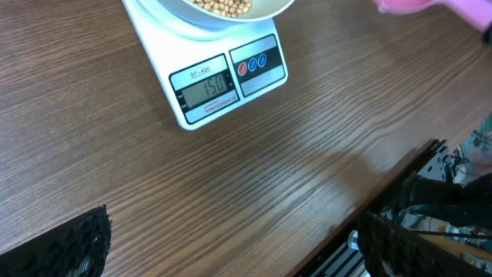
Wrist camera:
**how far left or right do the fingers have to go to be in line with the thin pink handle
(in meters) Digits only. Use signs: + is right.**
+0.221

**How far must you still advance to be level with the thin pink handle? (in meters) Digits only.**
0.205

